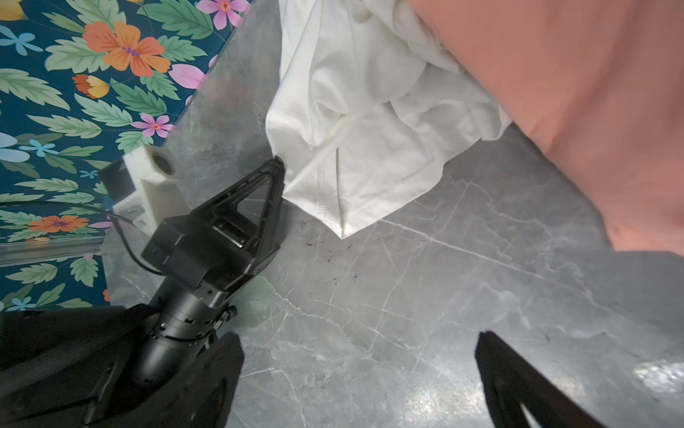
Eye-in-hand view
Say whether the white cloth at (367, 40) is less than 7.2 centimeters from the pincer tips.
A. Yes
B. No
B.

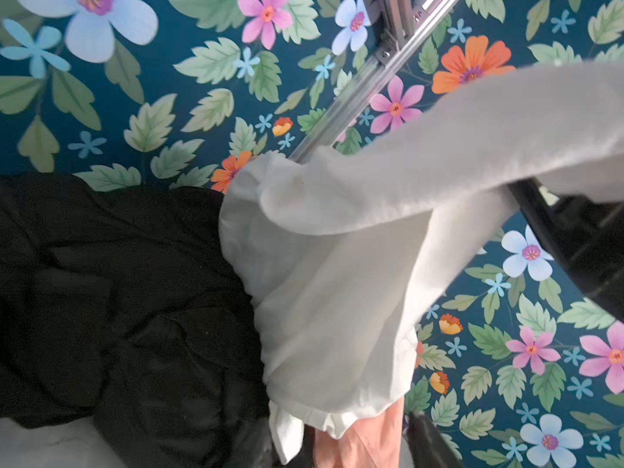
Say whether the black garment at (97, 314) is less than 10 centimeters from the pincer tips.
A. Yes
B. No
B.

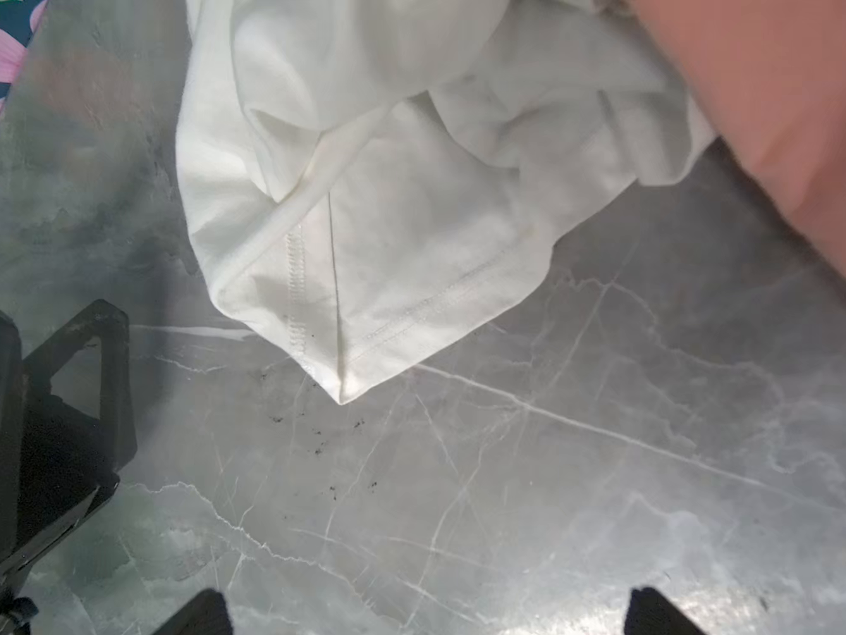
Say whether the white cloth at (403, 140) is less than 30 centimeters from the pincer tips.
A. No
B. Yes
B.

